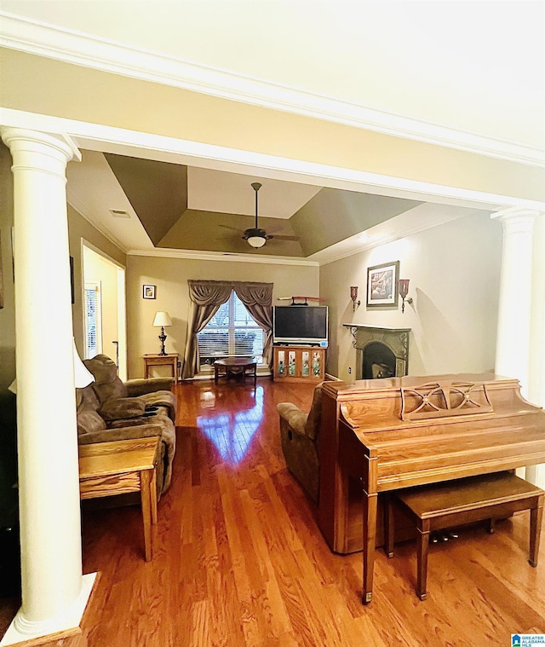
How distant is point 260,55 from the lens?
149cm

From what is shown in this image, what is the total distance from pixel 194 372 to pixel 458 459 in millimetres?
5495

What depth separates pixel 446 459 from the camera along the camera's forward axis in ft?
5.25

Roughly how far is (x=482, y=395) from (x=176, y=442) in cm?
301

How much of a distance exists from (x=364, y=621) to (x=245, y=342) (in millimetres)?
5617

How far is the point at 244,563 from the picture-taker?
182 centimetres

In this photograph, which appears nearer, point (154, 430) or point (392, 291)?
point (154, 430)

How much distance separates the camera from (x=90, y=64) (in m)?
1.42

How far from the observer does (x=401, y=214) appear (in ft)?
11.6

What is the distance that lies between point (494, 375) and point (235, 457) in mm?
2446

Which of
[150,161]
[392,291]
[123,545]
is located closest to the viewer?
[123,545]

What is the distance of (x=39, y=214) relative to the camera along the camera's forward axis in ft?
4.29

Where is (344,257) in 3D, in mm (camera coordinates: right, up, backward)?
(1444, 1333, -6051)

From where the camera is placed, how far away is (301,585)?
1.67m

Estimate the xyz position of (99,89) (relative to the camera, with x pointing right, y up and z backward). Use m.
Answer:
(-0.82, 1.11, -1.43)

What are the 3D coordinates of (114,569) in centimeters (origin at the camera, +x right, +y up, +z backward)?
(-93, -145, -177)

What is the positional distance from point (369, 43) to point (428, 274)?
297 cm

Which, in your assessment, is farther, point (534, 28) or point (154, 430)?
point (154, 430)

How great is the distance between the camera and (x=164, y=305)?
6.34 metres

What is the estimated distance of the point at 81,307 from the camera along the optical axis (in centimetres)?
325

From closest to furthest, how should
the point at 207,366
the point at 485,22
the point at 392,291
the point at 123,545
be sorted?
the point at 485,22, the point at 123,545, the point at 392,291, the point at 207,366

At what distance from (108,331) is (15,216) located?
526cm

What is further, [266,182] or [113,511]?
[266,182]
